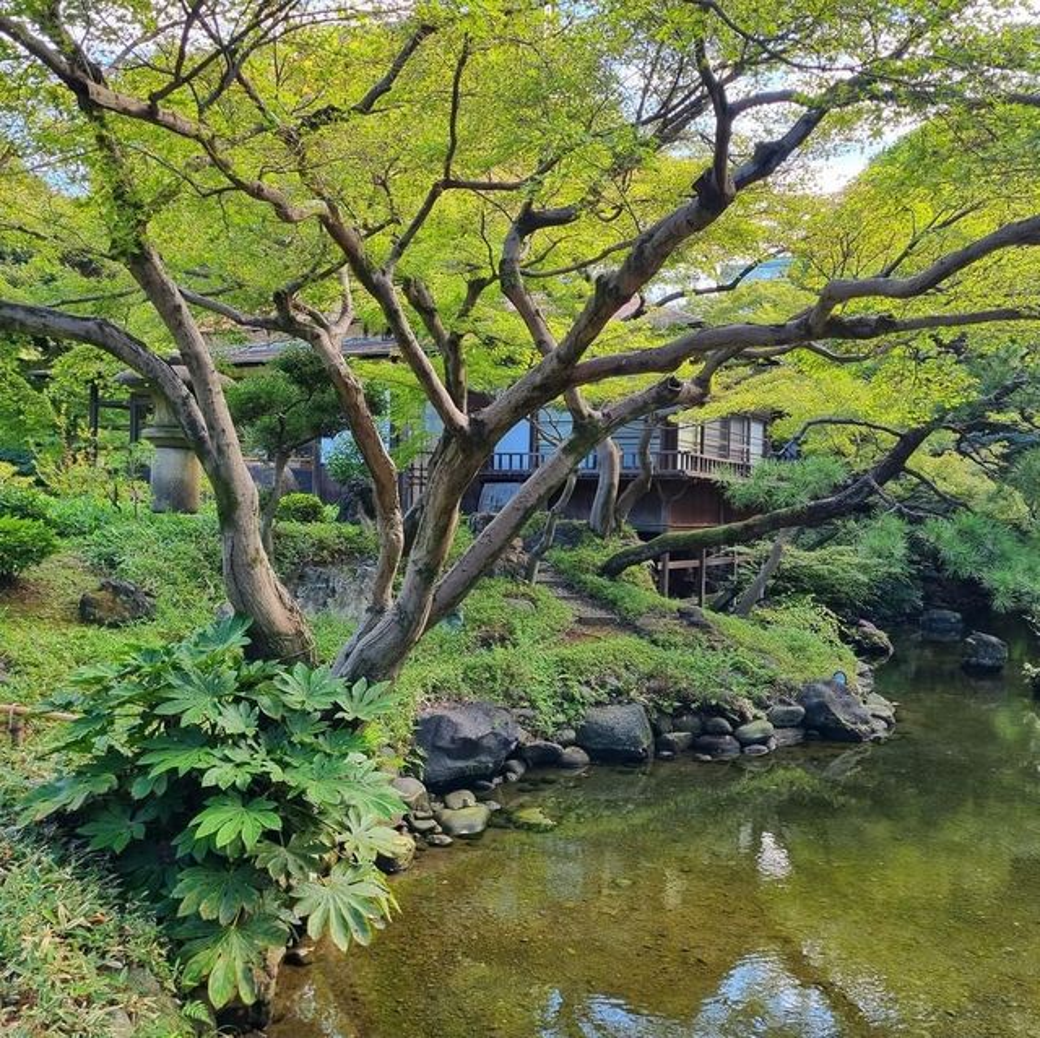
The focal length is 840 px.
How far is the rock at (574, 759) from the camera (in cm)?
998.4
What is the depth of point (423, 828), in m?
7.650
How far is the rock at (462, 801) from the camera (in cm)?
832.4
